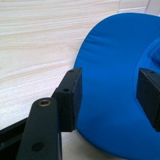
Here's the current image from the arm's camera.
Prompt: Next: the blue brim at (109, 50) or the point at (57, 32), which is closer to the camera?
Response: Closer: the blue brim at (109, 50)

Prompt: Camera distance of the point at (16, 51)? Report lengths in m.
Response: 0.187 m or so.

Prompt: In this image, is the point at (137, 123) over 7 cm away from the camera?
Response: yes

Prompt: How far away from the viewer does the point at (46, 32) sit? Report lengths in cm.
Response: It's roughly 20.7 cm from the lens.

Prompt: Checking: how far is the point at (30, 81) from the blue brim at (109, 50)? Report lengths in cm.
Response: It's about 9.7 cm.

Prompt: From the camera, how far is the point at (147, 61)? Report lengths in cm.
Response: Maybe 16.7 cm.

